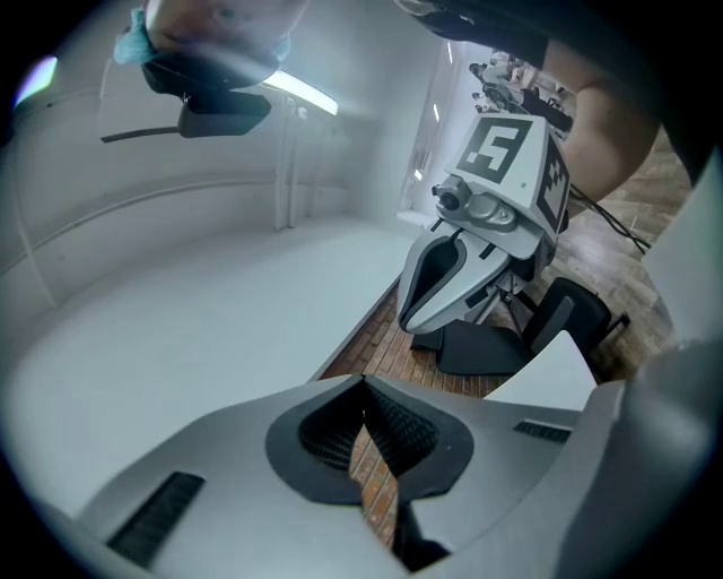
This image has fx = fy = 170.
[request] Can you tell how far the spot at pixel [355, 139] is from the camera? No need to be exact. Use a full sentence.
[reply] Seen from the camera, the spot at pixel [355, 139] lies at a depth of 245 cm.
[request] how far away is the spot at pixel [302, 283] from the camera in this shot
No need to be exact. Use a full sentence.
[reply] From where the picture was taken, the spot at pixel [302, 283] is about 102 cm away.
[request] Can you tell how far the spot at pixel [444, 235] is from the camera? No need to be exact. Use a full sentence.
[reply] Measured from the camera, the spot at pixel [444, 235] is 15 cm away.
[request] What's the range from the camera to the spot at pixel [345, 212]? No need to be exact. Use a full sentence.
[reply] The spot at pixel [345, 212] lies at roughly 314 cm from the camera.
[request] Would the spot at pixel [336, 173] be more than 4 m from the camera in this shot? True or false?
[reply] False.
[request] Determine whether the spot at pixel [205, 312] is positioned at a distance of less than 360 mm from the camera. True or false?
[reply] False.
